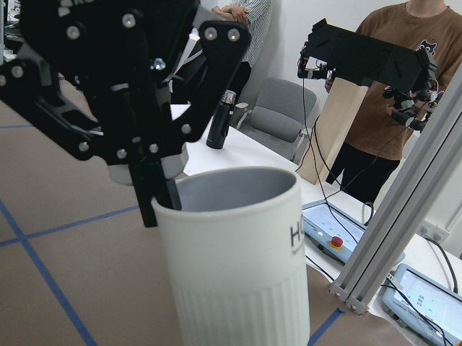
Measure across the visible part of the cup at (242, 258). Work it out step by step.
Actual span ~ 8.4 cm
Edge pixels: (167, 264), (304, 254)
Span in the image = sqrt((304 - 167)**2 + (264 - 254)**2) = 137 px
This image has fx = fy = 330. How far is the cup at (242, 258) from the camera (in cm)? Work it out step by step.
Depth = focal length * actual span / span in the image = 330 * 8.4 / 137 = 20.2 cm
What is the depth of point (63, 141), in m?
0.198
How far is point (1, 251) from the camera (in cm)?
48.6
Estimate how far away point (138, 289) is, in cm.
49.8
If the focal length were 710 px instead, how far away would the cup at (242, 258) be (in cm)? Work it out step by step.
Depth = focal length * actual span / span in the image = 710 * 8.4 / 137 = 43.5 cm
